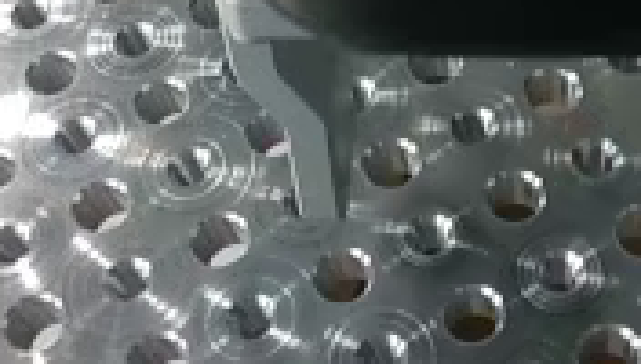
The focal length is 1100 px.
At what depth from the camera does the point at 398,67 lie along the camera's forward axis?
0.180 m

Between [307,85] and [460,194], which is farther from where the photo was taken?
[460,194]

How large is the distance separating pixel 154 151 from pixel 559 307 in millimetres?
69

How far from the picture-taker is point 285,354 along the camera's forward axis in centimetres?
16.0

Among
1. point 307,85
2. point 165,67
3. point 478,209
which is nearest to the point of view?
point 307,85

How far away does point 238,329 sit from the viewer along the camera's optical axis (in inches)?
6.44

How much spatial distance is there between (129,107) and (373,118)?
40 millimetres

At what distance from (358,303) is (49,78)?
6.9cm

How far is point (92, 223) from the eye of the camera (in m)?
0.179

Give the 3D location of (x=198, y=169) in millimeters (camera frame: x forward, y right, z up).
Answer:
(179, -19, 2)

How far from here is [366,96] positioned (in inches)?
7.08

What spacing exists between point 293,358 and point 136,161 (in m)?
0.043

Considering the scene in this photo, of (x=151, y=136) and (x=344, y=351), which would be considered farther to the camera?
(x=151, y=136)

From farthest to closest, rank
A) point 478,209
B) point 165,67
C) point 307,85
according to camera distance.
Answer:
point 165,67 > point 478,209 > point 307,85

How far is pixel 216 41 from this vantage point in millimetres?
190

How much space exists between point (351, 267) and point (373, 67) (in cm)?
3.5

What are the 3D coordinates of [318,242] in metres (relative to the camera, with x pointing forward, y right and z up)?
(0.168, 0.000, -0.009)

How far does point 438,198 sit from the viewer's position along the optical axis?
0.168 metres

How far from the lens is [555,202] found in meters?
0.164

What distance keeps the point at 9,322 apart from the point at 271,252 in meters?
0.039

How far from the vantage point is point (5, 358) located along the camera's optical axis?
0.551 ft

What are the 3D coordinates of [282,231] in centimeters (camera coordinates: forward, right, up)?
(17.0, -0.6, -0.7)

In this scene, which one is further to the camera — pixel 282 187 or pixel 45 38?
pixel 45 38
